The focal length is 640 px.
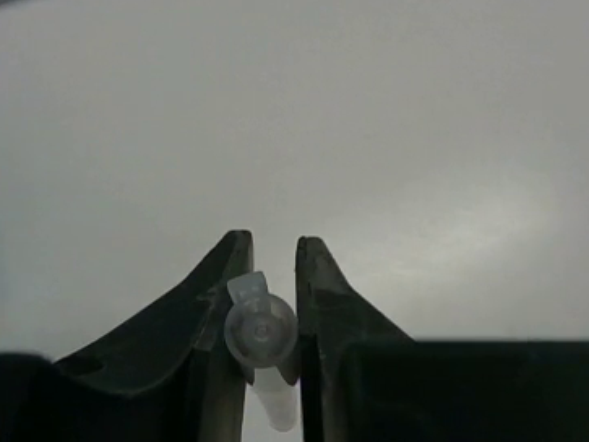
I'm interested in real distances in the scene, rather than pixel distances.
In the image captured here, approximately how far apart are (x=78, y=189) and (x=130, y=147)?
4.4cm

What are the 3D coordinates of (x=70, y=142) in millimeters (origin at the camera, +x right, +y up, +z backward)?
(-150, 53, -423)

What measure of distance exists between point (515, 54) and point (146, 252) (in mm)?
306

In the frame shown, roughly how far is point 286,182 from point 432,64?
0.468ft

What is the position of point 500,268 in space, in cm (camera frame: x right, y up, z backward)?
(14.3, -3.3, -44.1)

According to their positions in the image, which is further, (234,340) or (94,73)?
(94,73)

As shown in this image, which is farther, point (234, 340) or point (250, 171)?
point (250, 171)

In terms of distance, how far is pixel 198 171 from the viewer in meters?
0.429

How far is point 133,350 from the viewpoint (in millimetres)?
81

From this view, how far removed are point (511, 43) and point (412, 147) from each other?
11.8cm

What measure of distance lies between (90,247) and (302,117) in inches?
6.60

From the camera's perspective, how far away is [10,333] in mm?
400

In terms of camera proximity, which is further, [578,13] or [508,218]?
[578,13]

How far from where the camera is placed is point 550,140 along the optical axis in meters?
0.462

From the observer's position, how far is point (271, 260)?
1.393ft

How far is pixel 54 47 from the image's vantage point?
43.2cm

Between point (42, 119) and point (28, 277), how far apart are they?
0.105 meters

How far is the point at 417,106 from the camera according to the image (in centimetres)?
45.5

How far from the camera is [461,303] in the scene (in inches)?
17.10

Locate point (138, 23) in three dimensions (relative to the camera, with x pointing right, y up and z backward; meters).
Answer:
(-0.111, 0.140, -0.442)

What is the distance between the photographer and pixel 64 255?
16.17 inches

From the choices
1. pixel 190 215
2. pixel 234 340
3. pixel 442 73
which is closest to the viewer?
pixel 234 340

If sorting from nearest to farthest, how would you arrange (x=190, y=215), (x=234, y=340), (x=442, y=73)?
(x=234, y=340) < (x=190, y=215) < (x=442, y=73)
